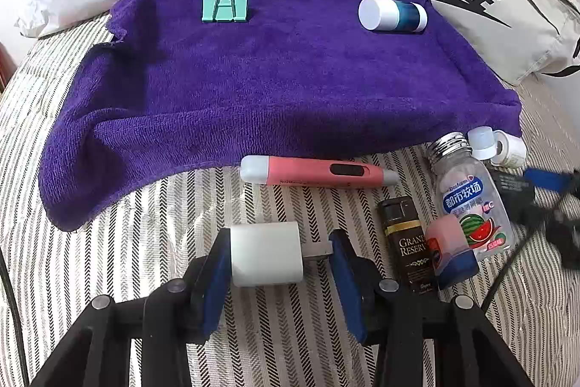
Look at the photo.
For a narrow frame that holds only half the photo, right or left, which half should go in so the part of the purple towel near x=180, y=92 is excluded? Right.
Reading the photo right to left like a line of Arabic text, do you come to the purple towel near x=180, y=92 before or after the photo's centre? After.
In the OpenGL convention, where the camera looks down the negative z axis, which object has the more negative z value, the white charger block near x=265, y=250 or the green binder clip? The green binder clip.
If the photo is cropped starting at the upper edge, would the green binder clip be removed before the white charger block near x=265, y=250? Yes.
